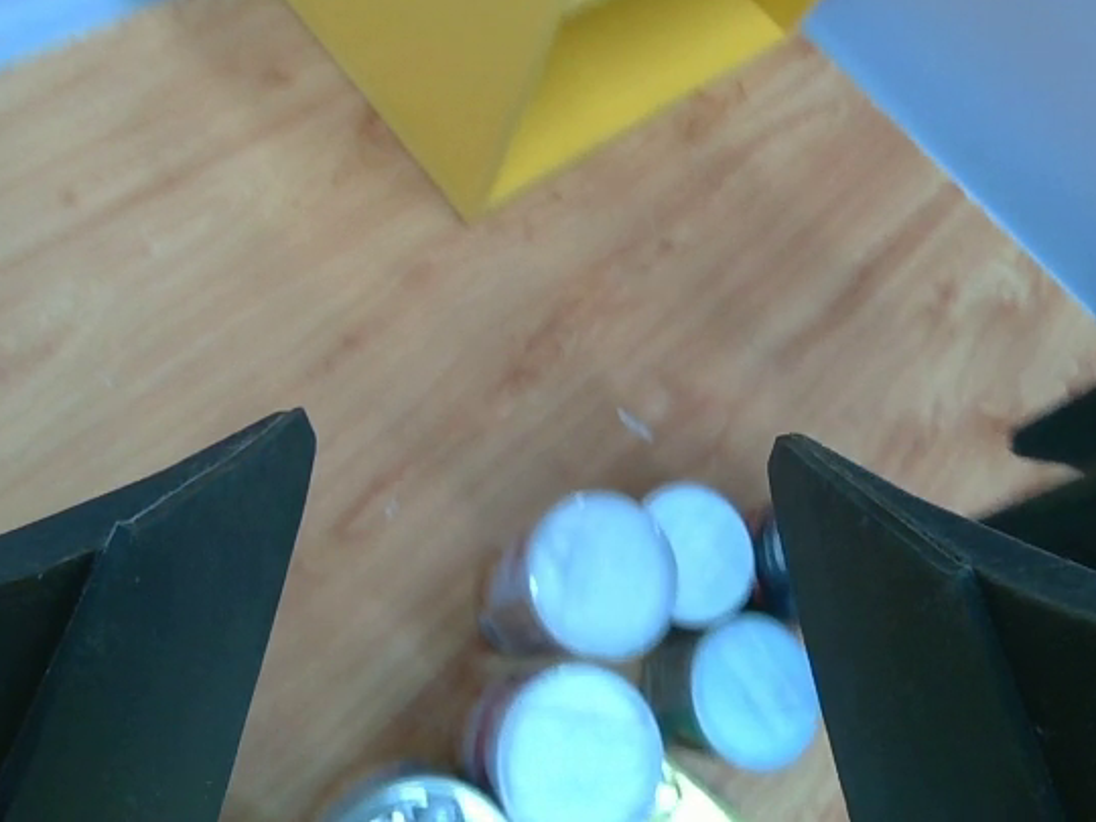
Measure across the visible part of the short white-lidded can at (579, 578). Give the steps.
Actual size ≈ 6.4 cm
Edge pixels: (573, 651), (587, 492)
Apparent size = √((587 - 573)² + (651 - 492)²) = 160 px
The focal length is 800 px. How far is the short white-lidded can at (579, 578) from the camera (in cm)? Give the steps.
Distance from the camera = focal length · actual size / apparent size = 800 · 6.4 / 160 = 32.0 cm
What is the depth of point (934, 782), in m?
0.086
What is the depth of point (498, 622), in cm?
37.9
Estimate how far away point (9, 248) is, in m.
0.427
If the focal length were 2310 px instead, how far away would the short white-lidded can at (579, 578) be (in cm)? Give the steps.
Distance from the camera = focal length · actual size / apparent size = 2310 · 6.4 / 160 = 92.4 cm
